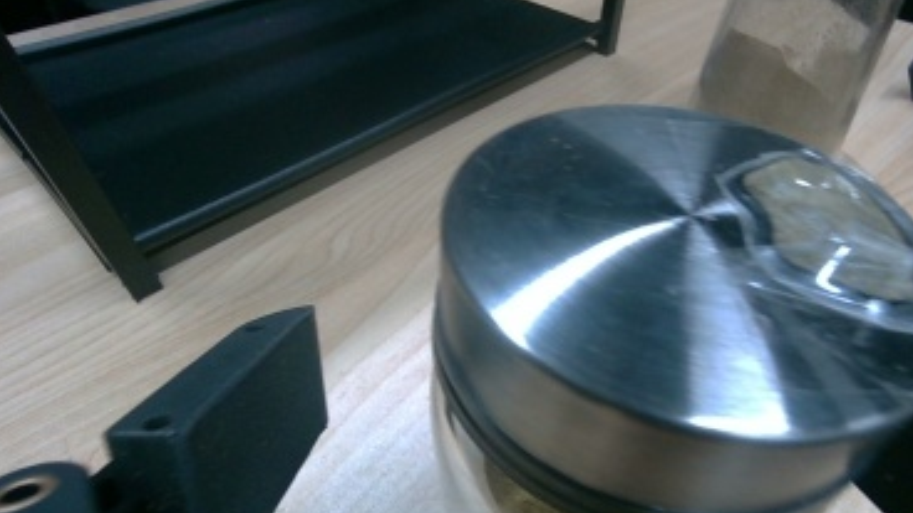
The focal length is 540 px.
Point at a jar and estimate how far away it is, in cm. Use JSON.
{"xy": [797, 45], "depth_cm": 15.5}
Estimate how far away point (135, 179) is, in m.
0.175
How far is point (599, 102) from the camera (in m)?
0.247
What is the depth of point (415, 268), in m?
0.169
